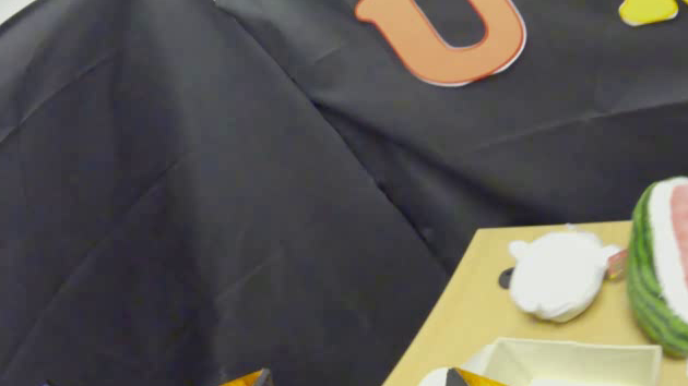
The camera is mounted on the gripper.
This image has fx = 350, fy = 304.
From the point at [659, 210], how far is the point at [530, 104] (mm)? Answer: 371 mm
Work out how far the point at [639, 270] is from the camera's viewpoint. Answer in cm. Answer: 32.6 cm
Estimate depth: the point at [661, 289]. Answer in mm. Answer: 267 mm
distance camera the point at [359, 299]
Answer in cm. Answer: 96.2 cm
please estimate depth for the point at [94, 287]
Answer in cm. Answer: 71.3 cm
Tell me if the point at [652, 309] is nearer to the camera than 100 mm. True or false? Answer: false
